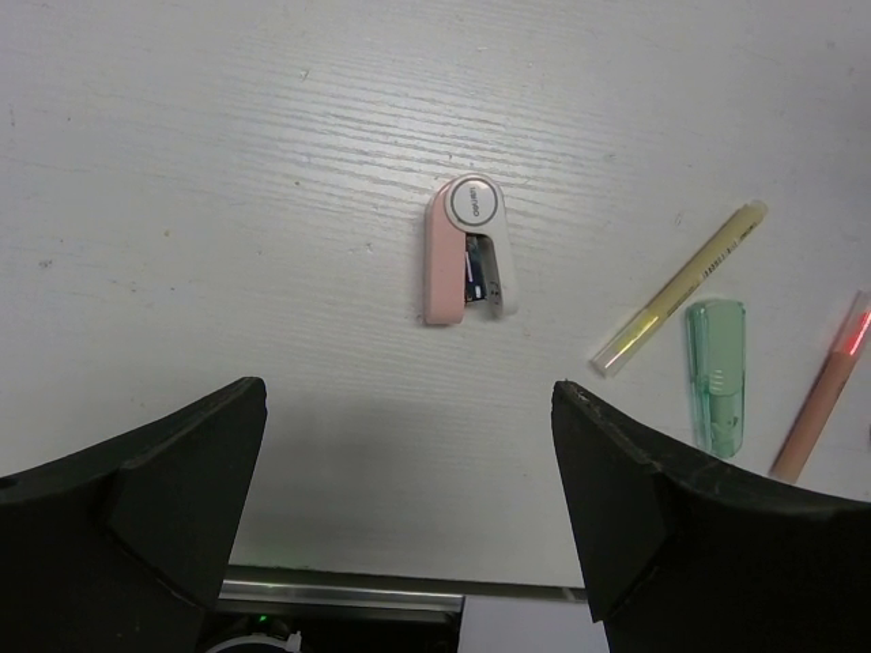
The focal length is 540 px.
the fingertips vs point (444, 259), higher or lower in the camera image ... lower
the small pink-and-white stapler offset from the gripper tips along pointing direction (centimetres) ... 9
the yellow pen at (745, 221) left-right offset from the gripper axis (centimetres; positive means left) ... -17
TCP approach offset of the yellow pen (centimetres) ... 13
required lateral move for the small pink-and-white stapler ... right
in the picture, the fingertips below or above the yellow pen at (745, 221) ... below
